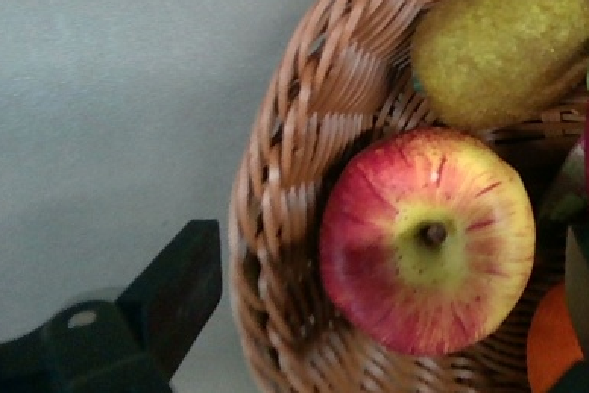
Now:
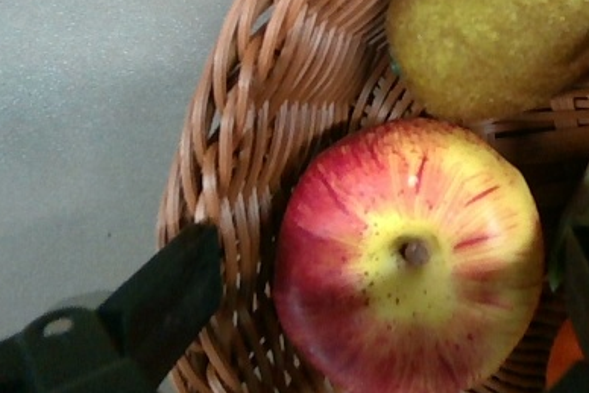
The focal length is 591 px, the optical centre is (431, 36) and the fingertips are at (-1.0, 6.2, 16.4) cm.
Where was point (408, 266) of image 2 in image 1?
[430, 244]
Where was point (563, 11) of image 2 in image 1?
[553, 44]
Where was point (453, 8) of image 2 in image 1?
[467, 41]
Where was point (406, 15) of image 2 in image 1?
[429, 45]
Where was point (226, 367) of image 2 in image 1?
[282, 322]
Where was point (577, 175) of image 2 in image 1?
[555, 168]
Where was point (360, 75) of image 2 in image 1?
[384, 90]
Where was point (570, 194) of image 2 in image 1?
[548, 182]
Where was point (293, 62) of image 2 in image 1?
[338, 81]
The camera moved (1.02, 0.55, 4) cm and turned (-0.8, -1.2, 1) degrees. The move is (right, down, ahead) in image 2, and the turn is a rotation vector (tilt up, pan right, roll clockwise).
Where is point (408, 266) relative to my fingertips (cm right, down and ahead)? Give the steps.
Same point in image 1: (430, 244)
Lens distortion: small
With the camera's turn undone = (430, 244) rotated by (0.8, 1.2, -1) degrees = (446, 235)
Disparity in x = 446 - 408 = 38 px
Pixels from centre = 446 - 431 = 15 px
Depth = (focal length * move right - pixels from centre * move ahead) / disparity = (591 * 1.02 - 15 * 4) / 38 = (602.82 - 60) / 38 = 542.82 / 38 = 14.3 cm
Right of the camera = (x - centre x) * depth / focal length = (408 - 431) * 14.3 / 591 = -0.6 cm
Down from the camera = (y - centre y) * depth / focal length = (266 - 36) * 14.3 / 591 = 5.6 cm
Offset = (right, down, depth) - fingertips = (-0.6, 5.6, 14.3) - (-1.0, 6.2, 16.4) = (0.4, -0.6, -2.1) cm
Between the fingers? yes
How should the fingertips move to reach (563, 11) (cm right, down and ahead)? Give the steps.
Same point in image 1: (553, 44)
Lens distortion: small
With the camera's turn undone = (553, 44) rotated by (0.8, 1.2, -1) degrees = (566, 34)
Disparity in y = 34 - 11 = 23 px
Pixels from centre = 34 - 36 = -2 px
Depth = (focal length * move down - pixels from centre * move ahead) / disparity = (591 * 0.55 - (-2) * 4) / 23 = (325.05 - (-8)) / 23 = 333.05 / 23 = 14.5 cm
Right of the camera = (x - centre x) * depth / focal length = (563 - 431) * 14.5 / 591 = 3.2 cm
Down from the camera = (y - centre y) * depth / focal length = (11 - 36) * 14.5 / 591 = -0.6 cm
Offset = (right, down, depth) - fingertips = (3.2, -0.6, 14.5) - (-1.0, 6.2, 16.4) = (4.2, -6.8, -1.9) cm
Between the fingers? no
